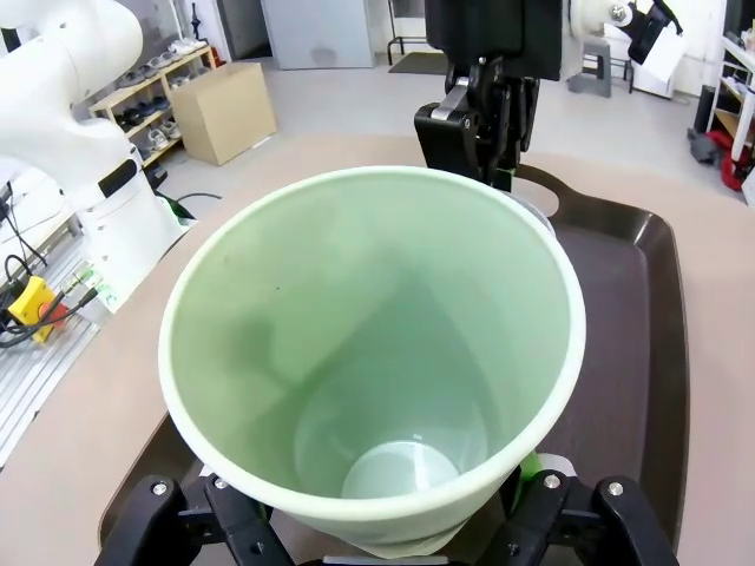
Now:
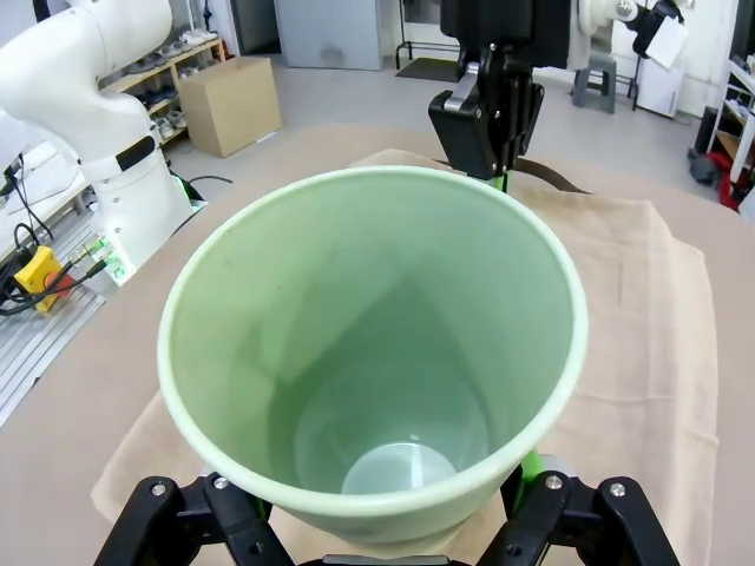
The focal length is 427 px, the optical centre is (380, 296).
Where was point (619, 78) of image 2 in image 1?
[614, 61]
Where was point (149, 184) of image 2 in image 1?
[134, 208]
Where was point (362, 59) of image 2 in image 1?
[354, 57]
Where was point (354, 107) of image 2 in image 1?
[348, 107]
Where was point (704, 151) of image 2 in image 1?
[704, 130]
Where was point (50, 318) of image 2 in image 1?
[47, 348]
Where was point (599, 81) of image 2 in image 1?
[594, 66]
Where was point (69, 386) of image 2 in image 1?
[60, 429]
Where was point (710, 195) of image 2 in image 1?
[713, 175]
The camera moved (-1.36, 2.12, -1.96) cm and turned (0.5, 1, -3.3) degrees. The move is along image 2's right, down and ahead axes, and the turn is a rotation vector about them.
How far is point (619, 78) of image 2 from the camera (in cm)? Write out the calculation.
Match in image 1: (614, 61)
Lens distortion: too large to triangulate
Depth by eye ≈ 285.7 cm
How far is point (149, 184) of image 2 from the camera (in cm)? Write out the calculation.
Match in image 1: (134, 208)
Lens distortion: too large to triangulate
Depth by eye ≈ 49.0 cm
